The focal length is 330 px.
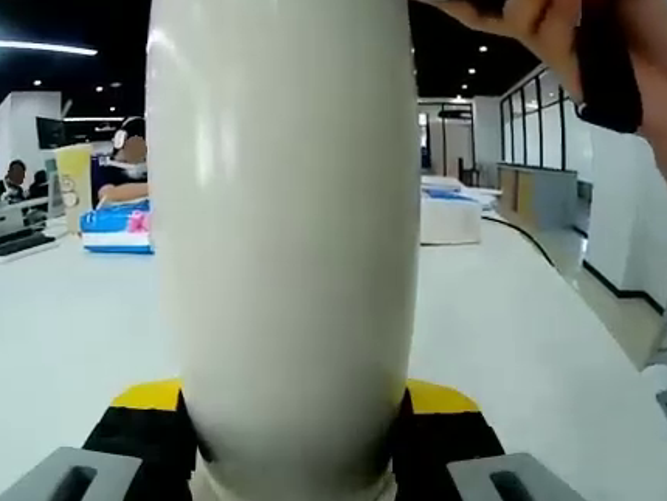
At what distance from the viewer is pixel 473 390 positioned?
15.8cm

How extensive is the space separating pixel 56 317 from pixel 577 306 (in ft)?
1.50

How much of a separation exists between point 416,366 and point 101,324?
22.7 centimetres

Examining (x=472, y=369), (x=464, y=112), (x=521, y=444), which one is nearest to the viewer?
(x=521, y=444)

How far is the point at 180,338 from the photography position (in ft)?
0.23

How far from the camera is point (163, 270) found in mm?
69

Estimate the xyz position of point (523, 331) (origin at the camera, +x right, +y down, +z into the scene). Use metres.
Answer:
(0.142, 0.062, 0.211)

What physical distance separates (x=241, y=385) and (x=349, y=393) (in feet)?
0.08

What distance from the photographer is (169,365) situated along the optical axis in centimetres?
17.3

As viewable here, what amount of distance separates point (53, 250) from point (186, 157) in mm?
523

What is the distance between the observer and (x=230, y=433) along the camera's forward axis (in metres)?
0.07

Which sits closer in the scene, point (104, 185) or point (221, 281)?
point (221, 281)

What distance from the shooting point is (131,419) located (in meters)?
0.07

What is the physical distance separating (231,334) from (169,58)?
6.0cm

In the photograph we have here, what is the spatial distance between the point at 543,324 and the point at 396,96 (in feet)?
0.77

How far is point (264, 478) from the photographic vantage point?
2.98 inches

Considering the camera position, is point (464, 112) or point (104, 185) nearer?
point (104, 185)

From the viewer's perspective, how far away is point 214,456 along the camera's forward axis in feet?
0.26

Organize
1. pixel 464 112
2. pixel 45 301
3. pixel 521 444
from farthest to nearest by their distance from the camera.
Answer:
1. pixel 464 112
2. pixel 45 301
3. pixel 521 444

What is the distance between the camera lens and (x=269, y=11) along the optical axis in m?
0.05

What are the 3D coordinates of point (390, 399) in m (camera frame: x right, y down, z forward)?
(0.016, 0.040, 0.081)

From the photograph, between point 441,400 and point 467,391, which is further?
point 467,391

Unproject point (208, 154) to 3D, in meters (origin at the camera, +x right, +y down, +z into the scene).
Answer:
(-0.023, -0.018, 0.056)
